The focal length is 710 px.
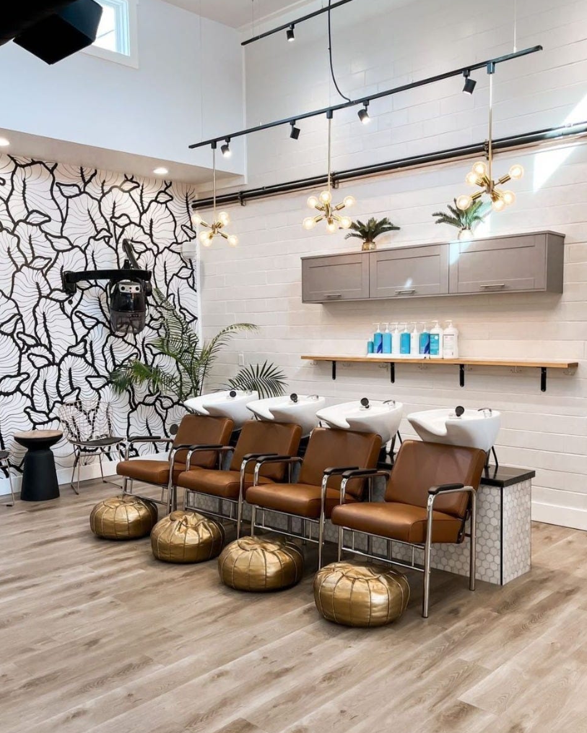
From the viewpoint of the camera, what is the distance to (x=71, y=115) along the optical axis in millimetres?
6012

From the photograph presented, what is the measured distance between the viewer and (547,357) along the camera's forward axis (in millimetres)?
5286

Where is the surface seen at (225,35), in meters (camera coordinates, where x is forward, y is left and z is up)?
(7.26, 0.70, 3.37)

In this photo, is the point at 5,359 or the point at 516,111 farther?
the point at 5,359

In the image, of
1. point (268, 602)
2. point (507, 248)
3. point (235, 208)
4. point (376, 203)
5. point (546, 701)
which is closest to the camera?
point (546, 701)

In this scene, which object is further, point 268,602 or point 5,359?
point 5,359

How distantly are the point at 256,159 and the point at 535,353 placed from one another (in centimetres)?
361

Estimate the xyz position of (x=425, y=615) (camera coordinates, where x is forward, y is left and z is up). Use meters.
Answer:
(3.63, -0.67, -1.26)

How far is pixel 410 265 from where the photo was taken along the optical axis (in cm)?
576

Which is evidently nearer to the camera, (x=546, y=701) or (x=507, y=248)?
(x=546, y=701)

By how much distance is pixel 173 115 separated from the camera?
678 cm

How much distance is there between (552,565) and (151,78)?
533 cm

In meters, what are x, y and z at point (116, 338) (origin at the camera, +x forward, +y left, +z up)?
(7.21, 1.79, 0.28)

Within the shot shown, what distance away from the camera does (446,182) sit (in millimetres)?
5867

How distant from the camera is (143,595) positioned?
3.98m

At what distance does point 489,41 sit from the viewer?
554 centimetres

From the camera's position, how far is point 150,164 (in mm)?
6867

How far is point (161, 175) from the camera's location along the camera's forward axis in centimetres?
738

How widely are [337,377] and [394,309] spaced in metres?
0.90

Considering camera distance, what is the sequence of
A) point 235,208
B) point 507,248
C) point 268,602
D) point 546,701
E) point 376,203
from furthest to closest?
point 235,208 → point 376,203 → point 507,248 → point 268,602 → point 546,701

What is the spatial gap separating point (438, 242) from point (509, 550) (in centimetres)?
256

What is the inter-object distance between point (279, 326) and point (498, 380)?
246cm

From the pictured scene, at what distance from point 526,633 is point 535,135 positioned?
357 centimetres
